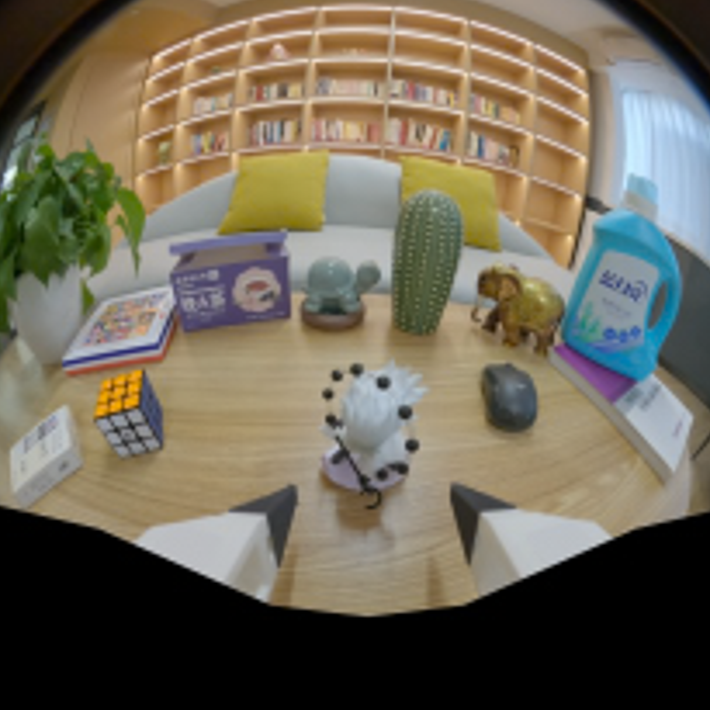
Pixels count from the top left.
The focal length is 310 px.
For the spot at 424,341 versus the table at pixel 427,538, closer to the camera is the table at pixel 427,538.
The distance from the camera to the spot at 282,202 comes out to 99.5 cm.
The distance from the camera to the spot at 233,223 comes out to 98.8 cm.
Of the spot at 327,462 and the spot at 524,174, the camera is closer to the spot at 327,462.
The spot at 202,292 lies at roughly 35.0 cm from the camera.
